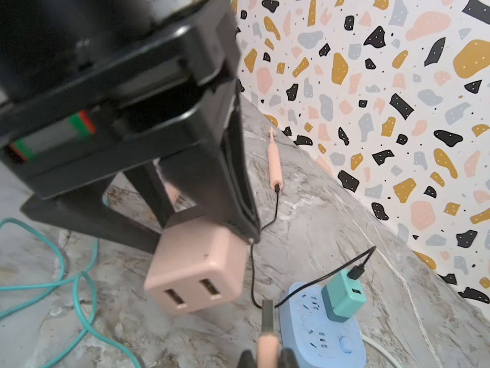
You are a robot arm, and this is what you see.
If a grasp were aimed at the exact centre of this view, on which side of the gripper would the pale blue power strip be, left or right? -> right
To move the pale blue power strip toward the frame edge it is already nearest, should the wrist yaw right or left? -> left
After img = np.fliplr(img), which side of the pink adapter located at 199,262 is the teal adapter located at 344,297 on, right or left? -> left
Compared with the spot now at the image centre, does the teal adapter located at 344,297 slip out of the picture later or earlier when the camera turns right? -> later
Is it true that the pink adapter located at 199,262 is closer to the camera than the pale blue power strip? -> yes
